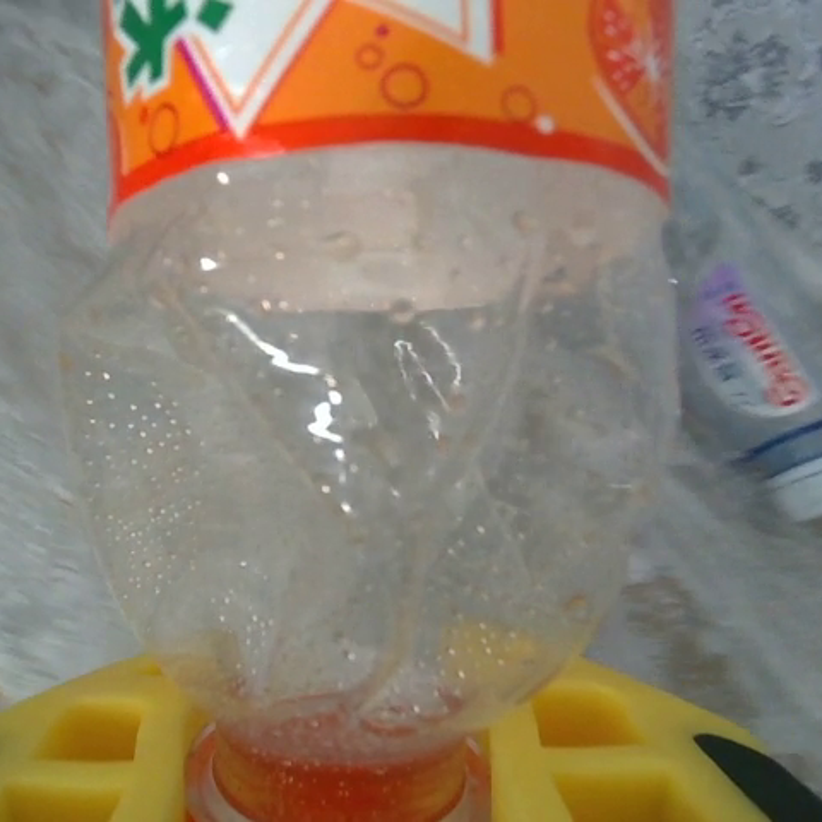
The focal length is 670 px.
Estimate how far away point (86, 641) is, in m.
0.24
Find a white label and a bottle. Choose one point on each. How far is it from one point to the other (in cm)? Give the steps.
White label: at (749, 367), depth ≈ 24.5 cm
Bottle: at (776, 393), depth ≈ 23.9 cm
Offset across the image ≈ 1.1 cm
Depth offset = 24.5 - 23.9 = 0.6 cm
Straight-line distance = sqrt(offset across the image^2 + depth offset^2) = sqrt(1.1^2 + 0.6^2) = 1.3 cm
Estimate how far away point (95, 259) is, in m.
0.32
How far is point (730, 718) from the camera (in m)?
0.24
